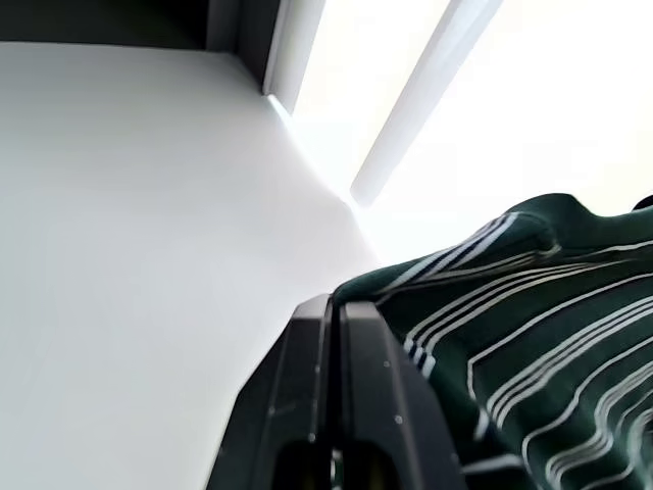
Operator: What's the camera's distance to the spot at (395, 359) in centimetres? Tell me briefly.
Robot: Seen from the camera, the spot at (395, 359) lies at a depth of 7 centimeters.
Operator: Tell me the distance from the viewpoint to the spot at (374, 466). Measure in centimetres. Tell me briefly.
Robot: From where the picture was taken, the spot at (374, 466) is about 5 centimeters away.
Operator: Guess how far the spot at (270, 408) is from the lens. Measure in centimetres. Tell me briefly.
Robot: Along the camera's viewing axis, the spot at (270, 408) is 6 centimeters out.
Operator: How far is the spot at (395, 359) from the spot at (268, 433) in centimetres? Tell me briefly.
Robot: The spot at (395, 359) and the spot at (268, 433) sit about 3 centimeters from each other.
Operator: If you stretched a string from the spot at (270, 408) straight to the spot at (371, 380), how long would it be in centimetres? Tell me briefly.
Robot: The distance from the spot at (270, 408) to the spot at (371, 380) is 2 centimeters.
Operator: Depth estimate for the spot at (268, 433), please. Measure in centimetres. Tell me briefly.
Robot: The distance between the lens and the spot at (268, 433) is 5 centimeters.
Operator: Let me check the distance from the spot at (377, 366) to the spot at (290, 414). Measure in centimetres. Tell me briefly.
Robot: The estimated distance from the spot at (290, 414) to the spot at (377, 366) is 2 centimeters.
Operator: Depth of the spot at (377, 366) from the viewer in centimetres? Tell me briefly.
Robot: The z-distance from the camera to the spot at (377, 366) is 6 centimeters.
